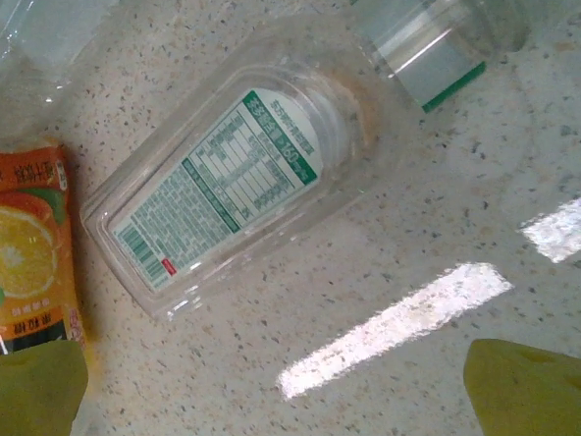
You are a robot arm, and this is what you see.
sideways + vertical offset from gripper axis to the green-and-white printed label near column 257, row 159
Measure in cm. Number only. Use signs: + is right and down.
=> (-0.5, -3.9)
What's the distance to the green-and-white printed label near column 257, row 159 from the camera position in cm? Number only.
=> 10.6
